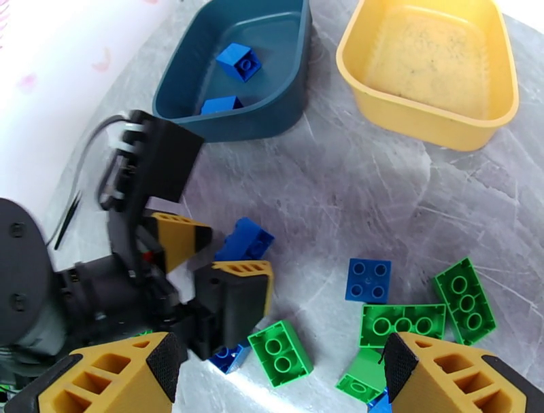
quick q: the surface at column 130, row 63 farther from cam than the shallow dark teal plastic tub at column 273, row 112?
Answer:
yes
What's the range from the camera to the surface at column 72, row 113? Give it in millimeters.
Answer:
462
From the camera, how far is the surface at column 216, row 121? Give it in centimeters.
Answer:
23.9
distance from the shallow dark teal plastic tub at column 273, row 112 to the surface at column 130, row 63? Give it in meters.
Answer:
0.422
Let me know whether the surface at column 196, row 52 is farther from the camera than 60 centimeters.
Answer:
no
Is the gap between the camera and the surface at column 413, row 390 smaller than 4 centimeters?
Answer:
no
